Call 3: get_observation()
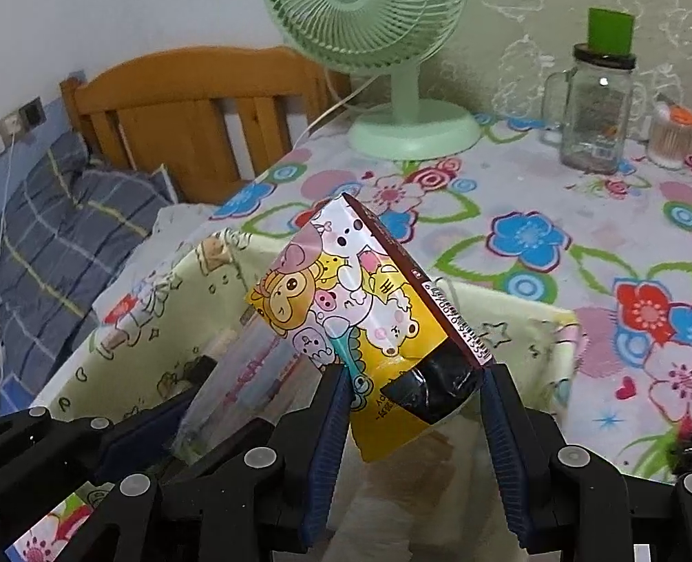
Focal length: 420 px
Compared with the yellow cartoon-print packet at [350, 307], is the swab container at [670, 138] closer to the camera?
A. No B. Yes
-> A.
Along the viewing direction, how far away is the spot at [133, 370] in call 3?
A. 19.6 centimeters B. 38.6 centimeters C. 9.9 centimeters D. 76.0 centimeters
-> A.
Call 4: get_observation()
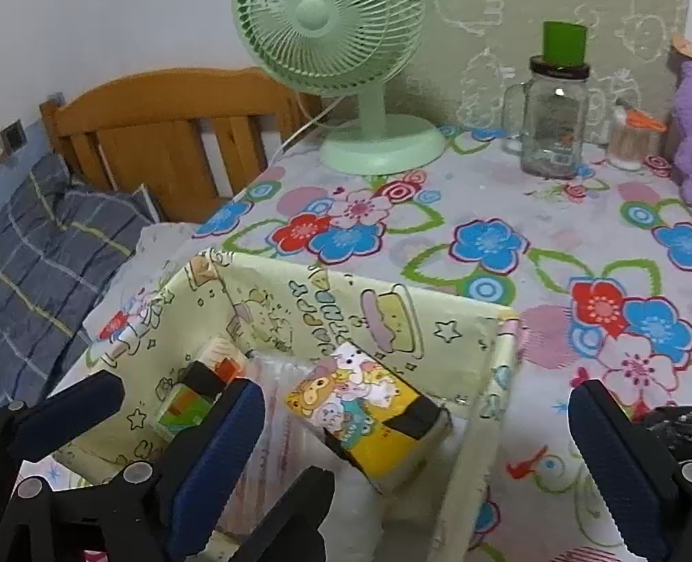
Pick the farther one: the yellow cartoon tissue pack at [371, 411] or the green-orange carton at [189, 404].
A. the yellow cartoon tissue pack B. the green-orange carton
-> B.
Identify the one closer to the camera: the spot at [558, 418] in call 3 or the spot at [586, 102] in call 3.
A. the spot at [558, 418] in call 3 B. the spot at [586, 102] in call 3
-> A.
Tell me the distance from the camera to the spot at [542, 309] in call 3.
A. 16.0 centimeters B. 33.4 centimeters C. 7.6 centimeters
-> A.
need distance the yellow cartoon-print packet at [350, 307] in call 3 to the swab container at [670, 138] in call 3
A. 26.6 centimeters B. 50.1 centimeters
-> B.
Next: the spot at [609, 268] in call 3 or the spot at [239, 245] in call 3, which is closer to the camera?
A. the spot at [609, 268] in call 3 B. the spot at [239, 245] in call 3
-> B.
